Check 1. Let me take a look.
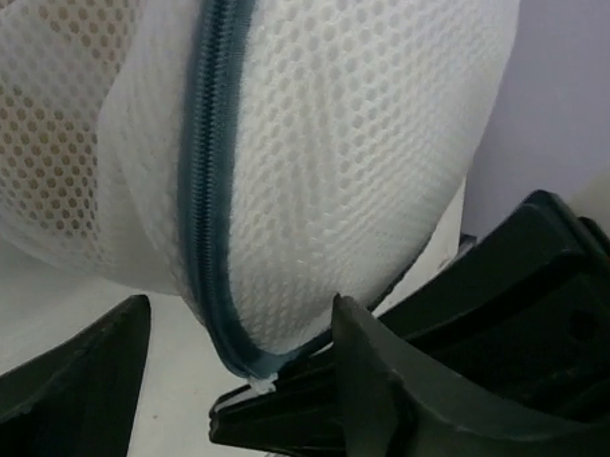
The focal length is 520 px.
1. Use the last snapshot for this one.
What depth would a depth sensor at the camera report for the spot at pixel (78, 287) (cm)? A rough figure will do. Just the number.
24
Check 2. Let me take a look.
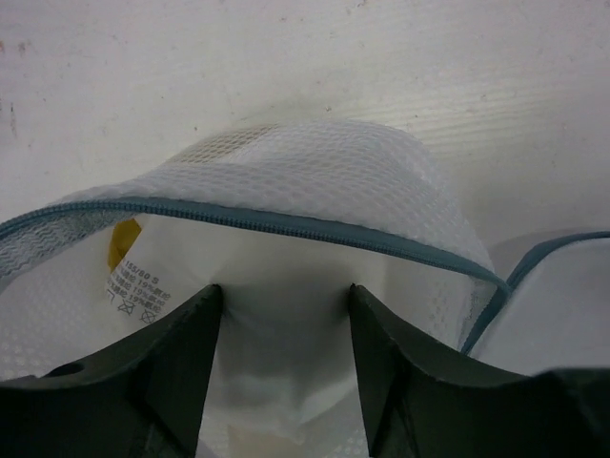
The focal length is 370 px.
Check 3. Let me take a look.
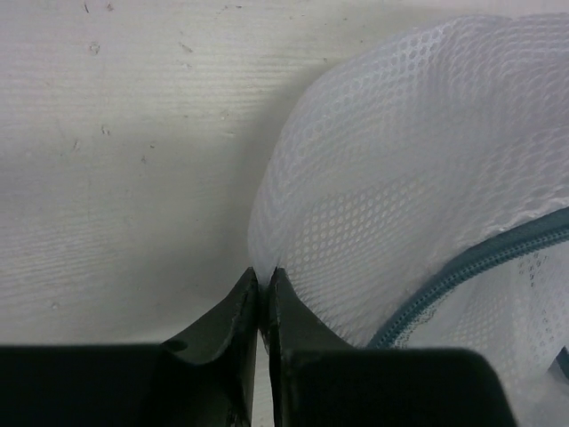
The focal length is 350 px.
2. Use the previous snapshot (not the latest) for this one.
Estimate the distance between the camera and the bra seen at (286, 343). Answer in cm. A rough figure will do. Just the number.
15
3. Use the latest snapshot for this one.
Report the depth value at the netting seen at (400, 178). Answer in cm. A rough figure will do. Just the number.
17
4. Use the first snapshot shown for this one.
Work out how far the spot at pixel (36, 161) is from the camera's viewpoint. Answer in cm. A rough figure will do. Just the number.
13
